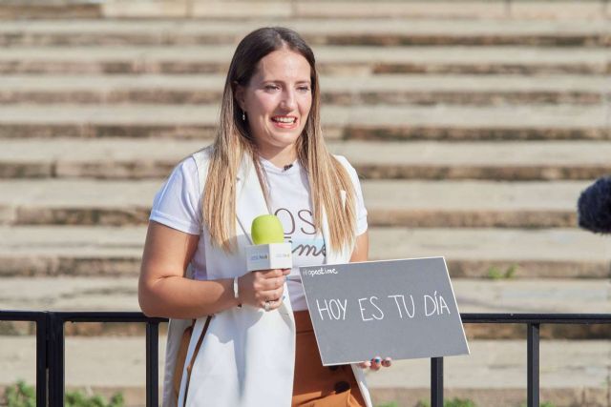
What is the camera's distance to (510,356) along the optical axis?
14664mm

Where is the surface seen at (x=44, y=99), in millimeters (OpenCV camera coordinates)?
(-2375, -947, 21906)

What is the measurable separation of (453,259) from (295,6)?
1079 centimetres

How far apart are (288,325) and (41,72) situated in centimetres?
1721

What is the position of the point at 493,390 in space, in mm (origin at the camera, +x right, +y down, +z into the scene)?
(1066, 1064, 13687)

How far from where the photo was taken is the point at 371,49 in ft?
78.4

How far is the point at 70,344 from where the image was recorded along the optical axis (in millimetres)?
14937

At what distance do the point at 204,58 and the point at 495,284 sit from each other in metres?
7.35

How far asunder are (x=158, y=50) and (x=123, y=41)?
77 cm

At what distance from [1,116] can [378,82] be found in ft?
11.7

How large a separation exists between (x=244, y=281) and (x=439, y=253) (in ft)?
37.2

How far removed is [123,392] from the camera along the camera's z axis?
13.8m

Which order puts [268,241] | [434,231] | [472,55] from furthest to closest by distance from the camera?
[472,55]
[434,231]
[268,241]

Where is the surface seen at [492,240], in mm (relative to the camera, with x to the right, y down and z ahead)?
(1364, 272, 17594)

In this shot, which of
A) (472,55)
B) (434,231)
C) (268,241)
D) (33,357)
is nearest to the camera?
(268,241)

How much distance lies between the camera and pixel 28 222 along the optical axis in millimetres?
18437

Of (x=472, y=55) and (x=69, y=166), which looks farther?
(x=472, y=55)

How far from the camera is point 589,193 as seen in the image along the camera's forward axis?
8.78 metres

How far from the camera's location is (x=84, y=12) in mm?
26562

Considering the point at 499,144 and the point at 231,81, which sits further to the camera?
the point at 499,144

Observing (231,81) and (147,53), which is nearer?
(231,81)

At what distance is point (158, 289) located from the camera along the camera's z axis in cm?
604

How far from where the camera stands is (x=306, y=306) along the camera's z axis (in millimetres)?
6309
